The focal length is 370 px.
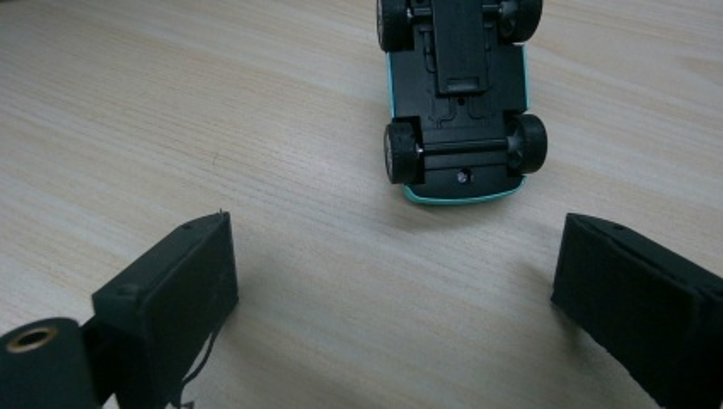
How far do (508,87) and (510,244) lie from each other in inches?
1.74

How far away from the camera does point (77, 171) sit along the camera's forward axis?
0.393ft

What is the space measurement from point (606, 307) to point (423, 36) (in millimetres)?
78

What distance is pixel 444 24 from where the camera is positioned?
0.099 m

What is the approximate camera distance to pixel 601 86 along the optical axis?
0.135 m

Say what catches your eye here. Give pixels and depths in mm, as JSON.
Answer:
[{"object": "small teal toy car", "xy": [456, 94], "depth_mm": 100}]

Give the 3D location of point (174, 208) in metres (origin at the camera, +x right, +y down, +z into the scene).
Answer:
(-0.057, 0.001, 0.113)

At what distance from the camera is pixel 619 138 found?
124mm

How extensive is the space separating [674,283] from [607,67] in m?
0.113

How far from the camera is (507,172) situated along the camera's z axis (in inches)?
4.04

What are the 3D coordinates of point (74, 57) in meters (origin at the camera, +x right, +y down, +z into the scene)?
(-0.114, -0.058, 0.146)

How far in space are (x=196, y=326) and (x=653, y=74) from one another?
172 mm

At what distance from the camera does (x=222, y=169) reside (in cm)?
11.9

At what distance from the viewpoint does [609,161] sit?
4.70 inches

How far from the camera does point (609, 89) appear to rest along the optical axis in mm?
135

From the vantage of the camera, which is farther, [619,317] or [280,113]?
[280,113]

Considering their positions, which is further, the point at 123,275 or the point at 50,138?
the point at 50,138

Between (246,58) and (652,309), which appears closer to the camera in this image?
(652,309)
